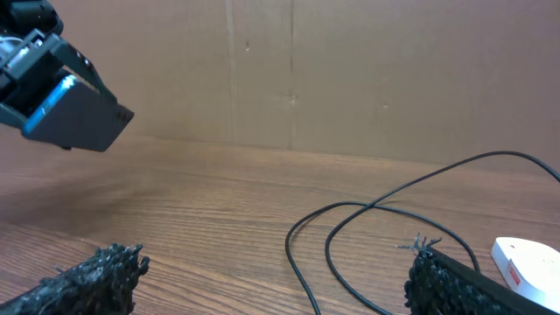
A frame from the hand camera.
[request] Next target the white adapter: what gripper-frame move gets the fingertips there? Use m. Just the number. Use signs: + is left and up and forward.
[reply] [-0.267, -0.156, 0.158]
